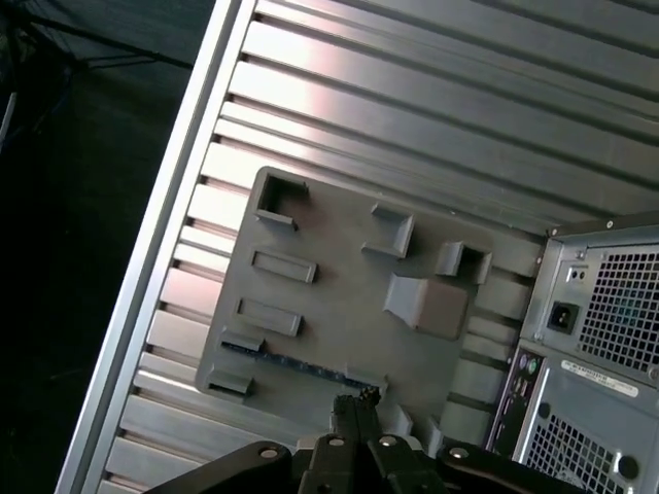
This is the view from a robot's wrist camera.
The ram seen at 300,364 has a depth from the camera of 0.347 m.
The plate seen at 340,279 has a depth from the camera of 0.360 m.
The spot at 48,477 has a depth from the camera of 1.189 m.
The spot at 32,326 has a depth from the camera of 1.208 m.
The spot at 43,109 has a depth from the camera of 1.149 m.
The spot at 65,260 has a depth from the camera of 1.216 m.
